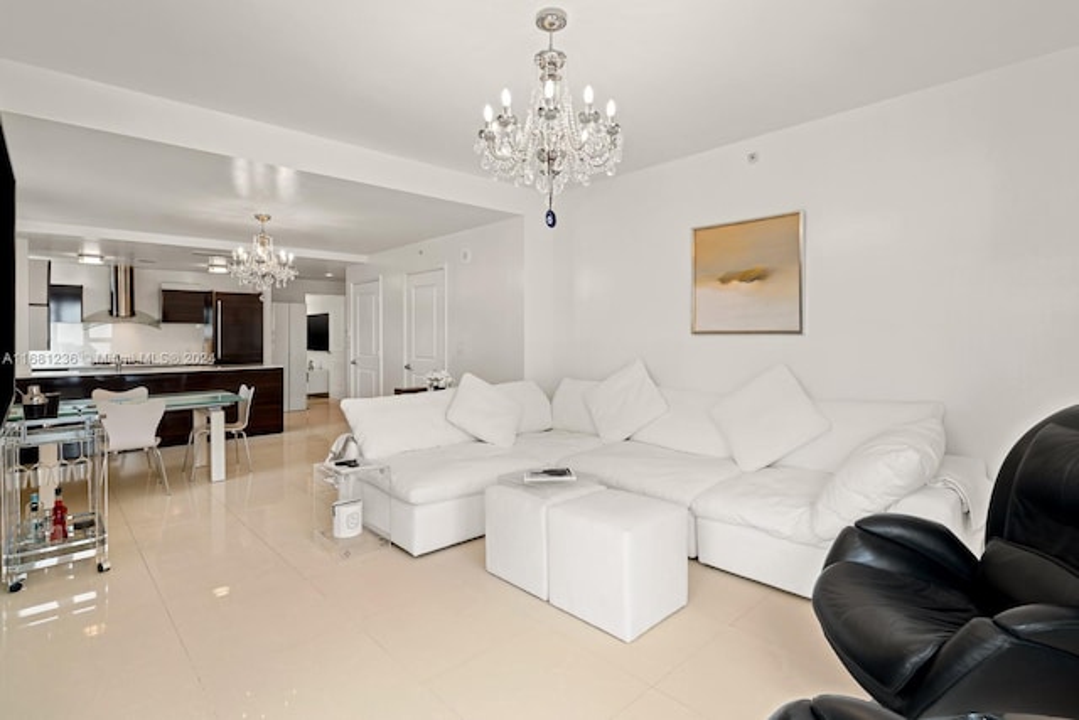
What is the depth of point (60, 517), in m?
3.071
